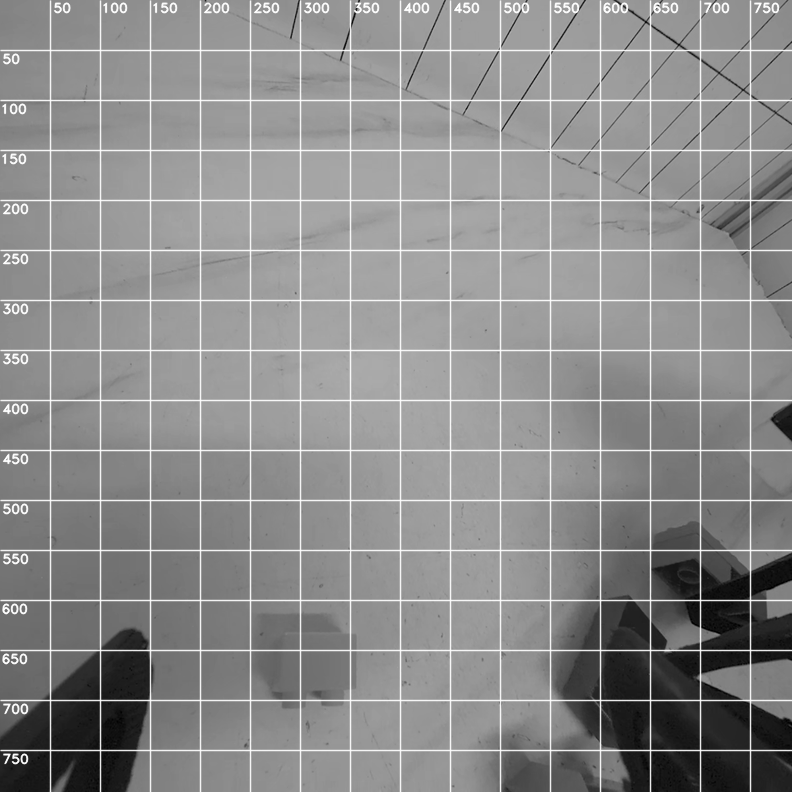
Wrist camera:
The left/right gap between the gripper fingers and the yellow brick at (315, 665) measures two centimetres left.
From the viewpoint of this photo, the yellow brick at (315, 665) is eighteen centimetres away.
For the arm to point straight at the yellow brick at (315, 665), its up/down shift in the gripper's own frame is eight centimetres down.
